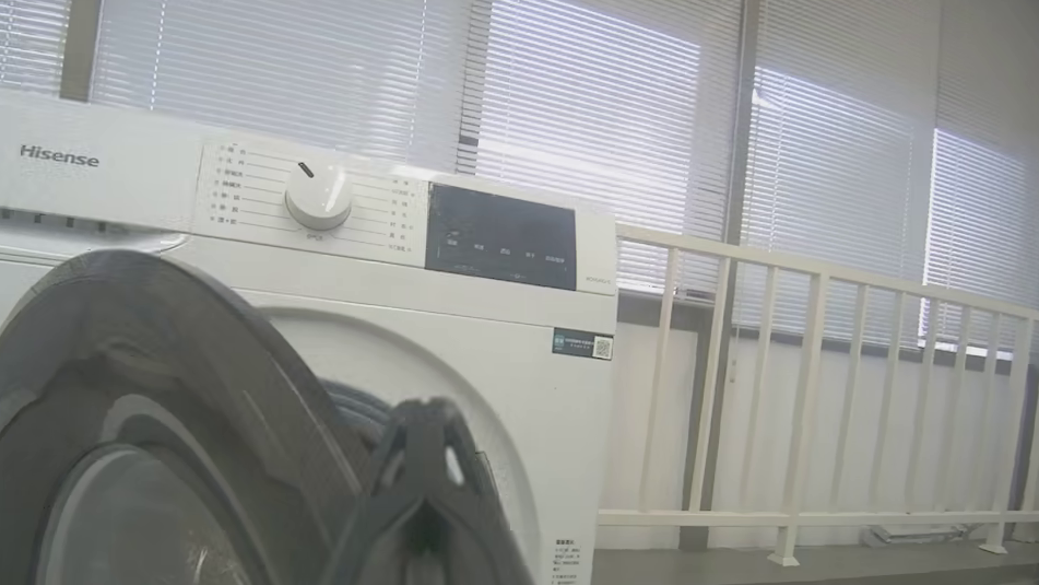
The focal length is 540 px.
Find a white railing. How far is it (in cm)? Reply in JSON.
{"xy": [995, 516], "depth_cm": 189.3}
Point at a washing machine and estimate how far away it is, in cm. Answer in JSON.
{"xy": [306, 265], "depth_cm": 44.2}
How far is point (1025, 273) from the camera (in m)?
2.010
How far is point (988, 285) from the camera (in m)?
1.956
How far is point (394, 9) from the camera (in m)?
1.438
